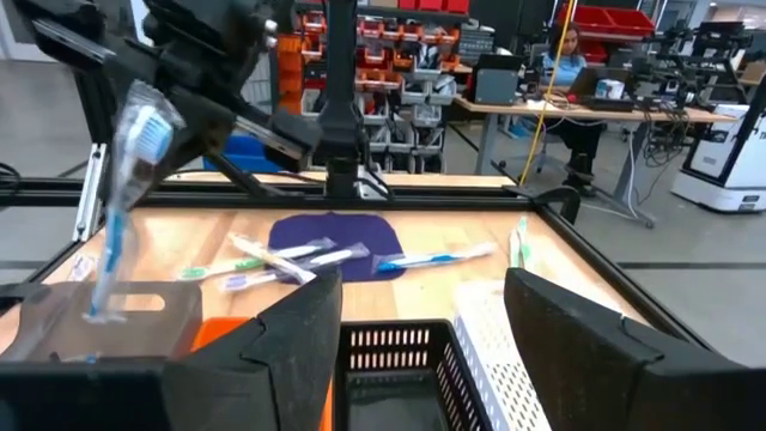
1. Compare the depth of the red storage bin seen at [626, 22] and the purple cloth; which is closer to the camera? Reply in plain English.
It's the purple cloth.
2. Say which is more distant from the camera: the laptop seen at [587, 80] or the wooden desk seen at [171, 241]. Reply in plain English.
The laptop lies farther out.
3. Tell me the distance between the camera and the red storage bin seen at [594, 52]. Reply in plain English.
The red storage bin seen at [594, 52] sits about 166.2 inches away.
